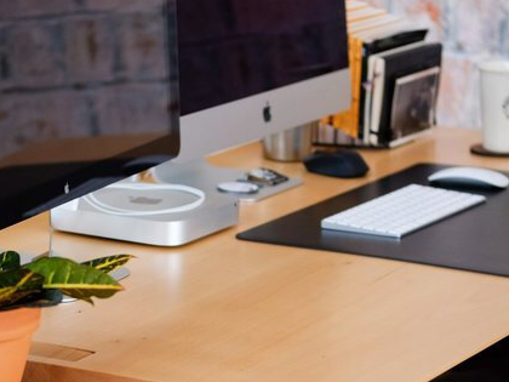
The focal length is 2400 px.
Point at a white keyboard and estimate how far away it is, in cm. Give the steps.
Pixel: (401, 211)
Opposite edges: (322, 227), (485, 197)
Apparent size = √((485 - 322)² + (227 - 197)²) = 166 px
Physical size ≈ 19.9 cm
Depth = focal length · physical size / apparent size = 2400 · 19.9 / 166 = 287.7 cm
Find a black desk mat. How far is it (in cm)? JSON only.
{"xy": [489, 228], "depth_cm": 284.4}
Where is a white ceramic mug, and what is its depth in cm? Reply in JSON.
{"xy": [507, 103], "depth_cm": 324.3}
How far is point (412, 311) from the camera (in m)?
2.533
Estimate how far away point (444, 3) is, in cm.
387.1
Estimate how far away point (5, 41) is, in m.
2.349
